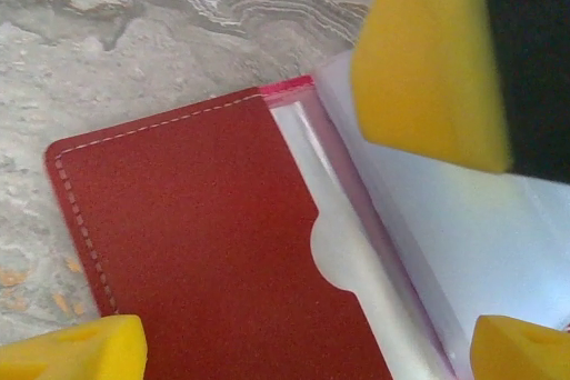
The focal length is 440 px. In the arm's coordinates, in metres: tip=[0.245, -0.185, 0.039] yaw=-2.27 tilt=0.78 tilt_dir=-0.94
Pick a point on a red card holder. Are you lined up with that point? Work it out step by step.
Red card holder: pixel (189, 209)
Spot straight below the gripper: (291, 336)
Gap right in the image ≈ -0.027 m
Gap up in the image ≈ 0.031 m
Image right, in the arm's axes = (cos(yaw), sin(yaw)) = (cos(-2.27), sin(-2.27)) = (-0.644, -0.765)
Image up, in the arm's axes = (-sin(yaw), cos(yaw)) = (0.765, -0.644)
Move = gap right × image right + gap up × image up = -0.027 × (-0.644, -0.765) + 0.031 × (0.765, -0.644) = (0.041, 0.001) m
Goal = tip + move = (0.245, -0.185) + (0.041, 0.001) = (0.286, -0.184) m
Distance to move = √(0.041² + 0.001²) = 0.041 m
Lined up (within 0.02 m)? 0.041 ≥ 0.02, so no
